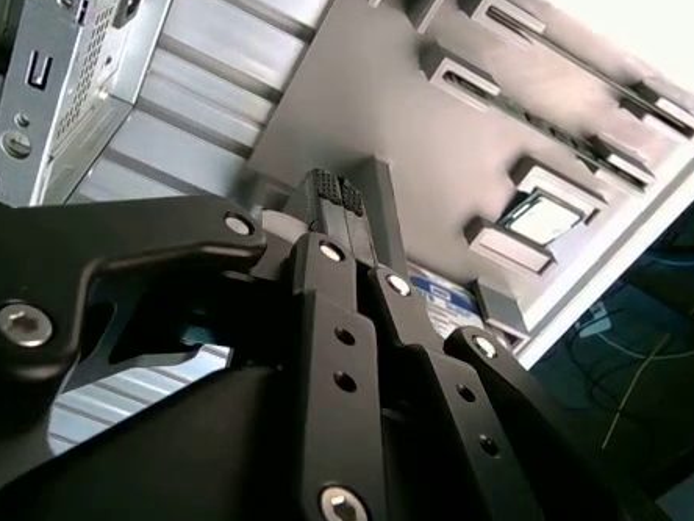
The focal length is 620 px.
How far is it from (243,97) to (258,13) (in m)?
0.048

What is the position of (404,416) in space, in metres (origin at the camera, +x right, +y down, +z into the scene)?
(0.009, 0.025, 0.099)

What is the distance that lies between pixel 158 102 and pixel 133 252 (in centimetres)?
28.9

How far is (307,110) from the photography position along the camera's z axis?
0.354 metres

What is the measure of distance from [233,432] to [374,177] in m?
0.285

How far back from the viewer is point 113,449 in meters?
0.066

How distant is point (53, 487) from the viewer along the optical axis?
0.192ft

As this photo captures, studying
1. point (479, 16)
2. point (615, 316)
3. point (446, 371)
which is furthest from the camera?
point (615, 316)

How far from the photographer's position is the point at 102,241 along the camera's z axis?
0.289 ft

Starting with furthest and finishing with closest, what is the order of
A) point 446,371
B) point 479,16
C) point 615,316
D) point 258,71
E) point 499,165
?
point 615,316
point 499,165
point 258,71
point 479,16
point 446,371

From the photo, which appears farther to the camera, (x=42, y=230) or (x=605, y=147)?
(x=605, y=147)

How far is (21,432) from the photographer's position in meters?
0.069

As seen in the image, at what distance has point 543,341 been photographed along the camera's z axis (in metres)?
0.465

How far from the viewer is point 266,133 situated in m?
0.361

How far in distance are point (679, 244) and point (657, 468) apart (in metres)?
0.781

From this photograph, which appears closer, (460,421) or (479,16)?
(460,421)

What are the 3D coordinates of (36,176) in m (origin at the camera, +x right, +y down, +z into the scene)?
(-0.099, -0.027, 0.190)

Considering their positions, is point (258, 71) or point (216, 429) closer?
point (216, 429)

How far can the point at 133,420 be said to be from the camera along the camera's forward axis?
7.2cm

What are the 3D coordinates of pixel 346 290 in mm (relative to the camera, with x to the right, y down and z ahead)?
(0, 6, 119)

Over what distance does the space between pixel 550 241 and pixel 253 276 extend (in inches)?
12.73

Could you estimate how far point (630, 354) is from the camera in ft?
5.153

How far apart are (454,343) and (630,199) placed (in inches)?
12.63
